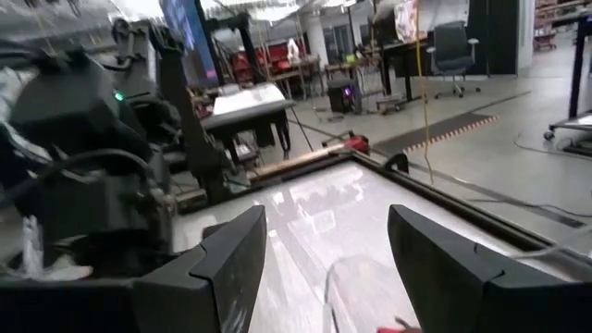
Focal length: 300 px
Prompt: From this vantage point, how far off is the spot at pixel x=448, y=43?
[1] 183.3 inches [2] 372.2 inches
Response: [1] 183.3 inches

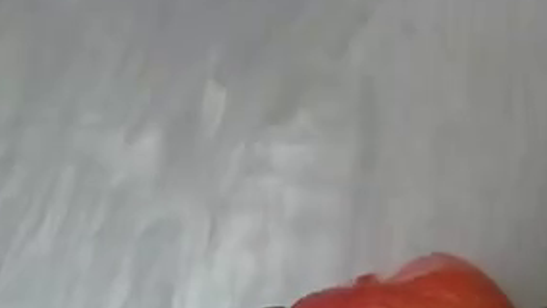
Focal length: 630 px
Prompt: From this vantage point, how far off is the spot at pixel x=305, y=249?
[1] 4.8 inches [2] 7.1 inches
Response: [1] 4.8 inches

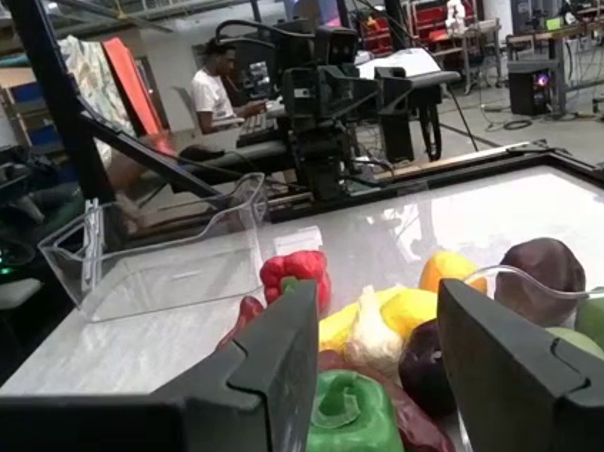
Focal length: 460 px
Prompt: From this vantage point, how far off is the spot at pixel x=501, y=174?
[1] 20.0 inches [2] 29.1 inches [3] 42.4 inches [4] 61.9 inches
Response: [2] 29.1 inches

